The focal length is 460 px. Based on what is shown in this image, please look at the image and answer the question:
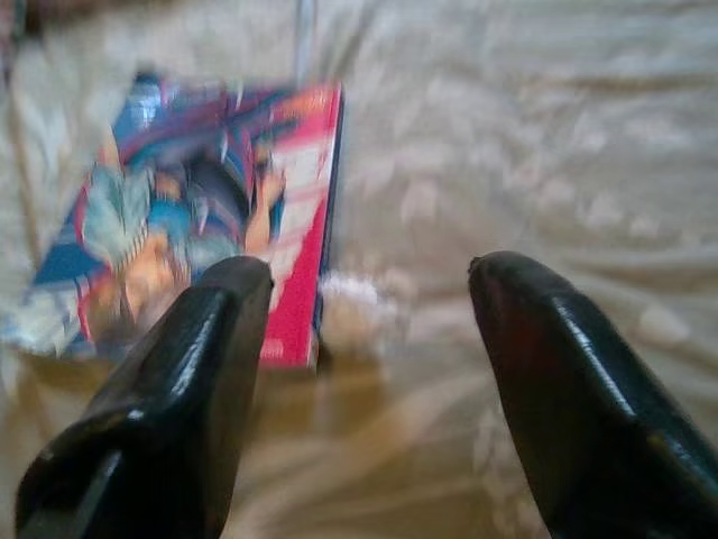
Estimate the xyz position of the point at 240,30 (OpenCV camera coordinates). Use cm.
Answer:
(-9.5, -19.2, 36.3)

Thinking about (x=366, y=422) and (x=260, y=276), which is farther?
(x=366, y=422)

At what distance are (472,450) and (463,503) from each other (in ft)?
0.071

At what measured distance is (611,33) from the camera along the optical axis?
1.123ft

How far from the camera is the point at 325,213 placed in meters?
0.248

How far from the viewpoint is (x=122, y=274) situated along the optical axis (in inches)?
9.00

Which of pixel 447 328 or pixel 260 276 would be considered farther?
pixel 447 328

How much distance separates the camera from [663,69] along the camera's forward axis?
0.315 meters

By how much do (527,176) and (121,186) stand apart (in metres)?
0.237

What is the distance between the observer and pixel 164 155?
0.899 feet

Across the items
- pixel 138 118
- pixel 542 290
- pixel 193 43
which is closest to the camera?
pixel 542 290

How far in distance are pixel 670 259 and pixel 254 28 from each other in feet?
1.107

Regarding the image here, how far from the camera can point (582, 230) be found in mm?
243

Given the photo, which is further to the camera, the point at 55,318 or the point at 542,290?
the point at 55,318

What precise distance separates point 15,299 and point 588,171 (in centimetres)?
32.4

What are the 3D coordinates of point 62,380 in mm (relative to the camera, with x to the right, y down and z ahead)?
(-139, 52, 212)

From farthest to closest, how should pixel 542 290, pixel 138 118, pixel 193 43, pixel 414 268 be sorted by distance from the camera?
pixel 193 43
pixel 138 118
pixel 414 268
pixel 542 290

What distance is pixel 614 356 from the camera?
6.2 cm

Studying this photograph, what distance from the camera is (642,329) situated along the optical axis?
213mm

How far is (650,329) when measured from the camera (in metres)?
0.213

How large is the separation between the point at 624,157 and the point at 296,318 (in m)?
0.218

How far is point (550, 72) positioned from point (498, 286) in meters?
0.294

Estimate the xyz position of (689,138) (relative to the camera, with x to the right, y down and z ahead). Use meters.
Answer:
(0.204, -0.080, 0.276)
